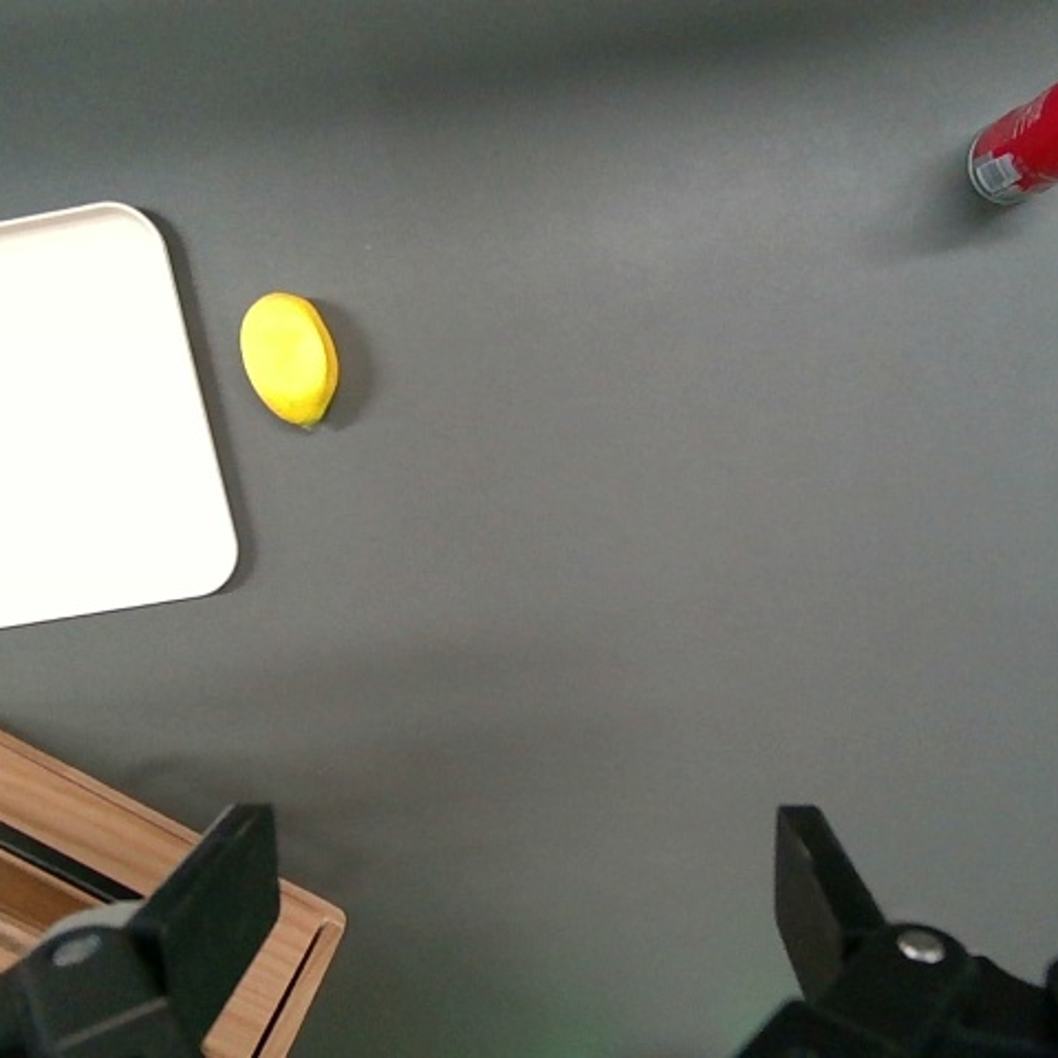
xyz of the yellow lemon relative to the camera, in cm, axes x right, y up, z forward. [-17.9, 11.5, 53.5]
